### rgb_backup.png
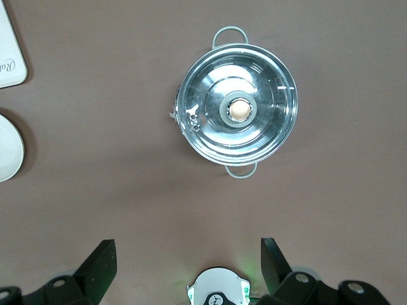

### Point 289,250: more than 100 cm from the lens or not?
Nope.

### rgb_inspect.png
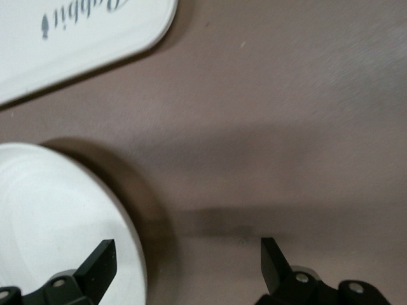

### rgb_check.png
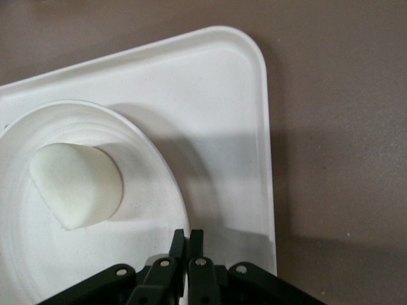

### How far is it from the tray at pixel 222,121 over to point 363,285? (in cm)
12.4 cm.

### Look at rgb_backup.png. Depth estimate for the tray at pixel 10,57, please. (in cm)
60.0 cm.

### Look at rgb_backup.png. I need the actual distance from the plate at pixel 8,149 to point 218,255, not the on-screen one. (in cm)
65.4 cm.

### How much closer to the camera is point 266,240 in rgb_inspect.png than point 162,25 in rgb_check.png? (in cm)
4.3 cm.

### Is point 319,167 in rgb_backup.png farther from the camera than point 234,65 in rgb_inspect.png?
Yep.

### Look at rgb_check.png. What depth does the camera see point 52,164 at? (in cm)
15.5 cm.

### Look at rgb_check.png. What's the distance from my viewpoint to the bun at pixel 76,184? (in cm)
15.5 cm.

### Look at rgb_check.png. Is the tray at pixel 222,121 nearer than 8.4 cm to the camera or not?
Nope.

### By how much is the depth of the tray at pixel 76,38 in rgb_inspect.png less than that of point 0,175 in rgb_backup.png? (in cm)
49.1 cm.

